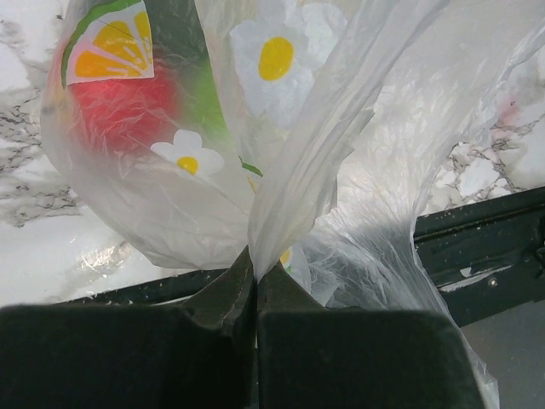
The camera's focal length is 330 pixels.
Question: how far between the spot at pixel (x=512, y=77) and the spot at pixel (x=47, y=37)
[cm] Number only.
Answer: 45.8

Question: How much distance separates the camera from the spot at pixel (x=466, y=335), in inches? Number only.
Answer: 16.4

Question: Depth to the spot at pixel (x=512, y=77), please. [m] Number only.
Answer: 0.374

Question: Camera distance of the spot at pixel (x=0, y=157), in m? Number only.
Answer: 0.250

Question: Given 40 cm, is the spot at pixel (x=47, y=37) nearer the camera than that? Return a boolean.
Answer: True

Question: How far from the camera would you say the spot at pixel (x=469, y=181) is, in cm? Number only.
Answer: 38.1

